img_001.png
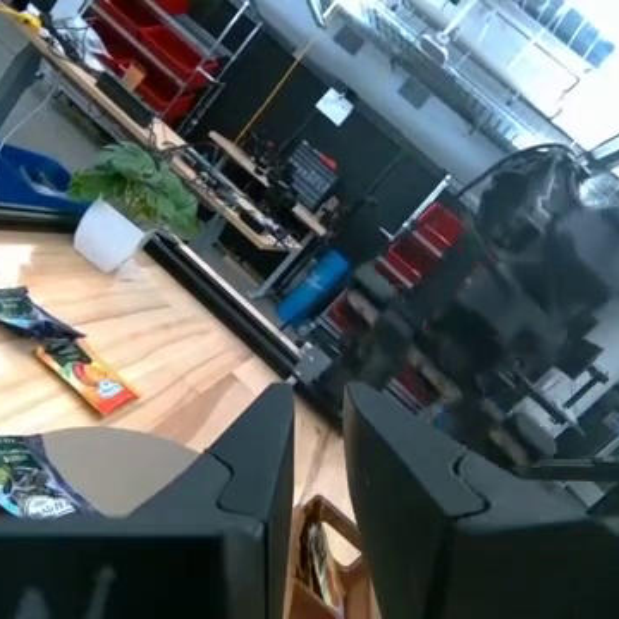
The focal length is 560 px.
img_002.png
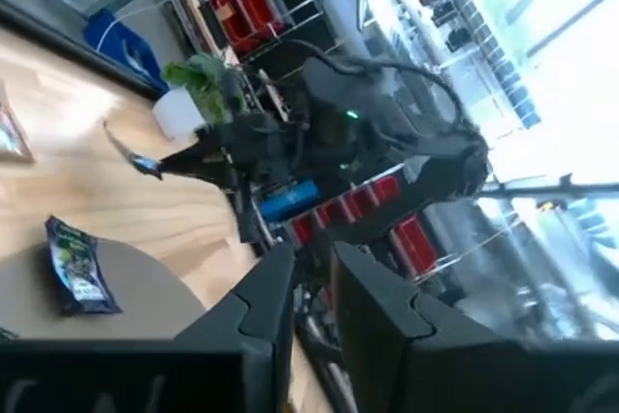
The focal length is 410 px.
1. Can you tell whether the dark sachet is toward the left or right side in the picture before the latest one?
left
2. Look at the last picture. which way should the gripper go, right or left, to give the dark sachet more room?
right
